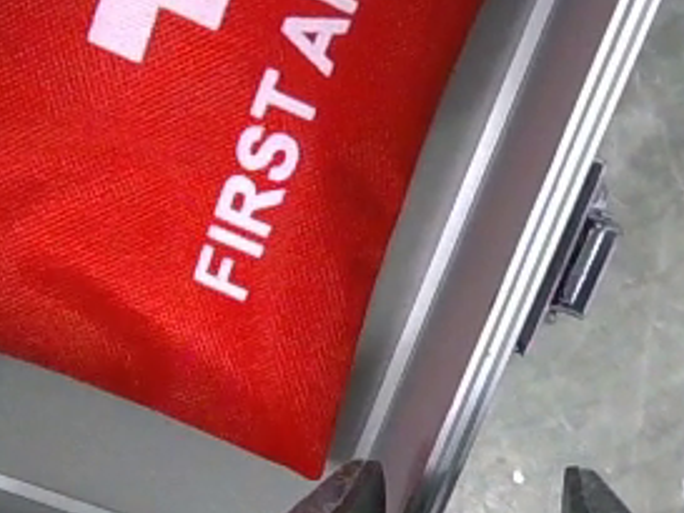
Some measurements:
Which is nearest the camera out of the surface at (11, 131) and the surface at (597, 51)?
surface at (597, 51)
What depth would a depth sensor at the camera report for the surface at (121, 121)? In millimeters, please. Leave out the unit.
211
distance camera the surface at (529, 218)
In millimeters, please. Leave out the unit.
128
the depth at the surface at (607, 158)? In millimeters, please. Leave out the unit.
247
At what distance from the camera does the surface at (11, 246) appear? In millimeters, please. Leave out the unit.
215
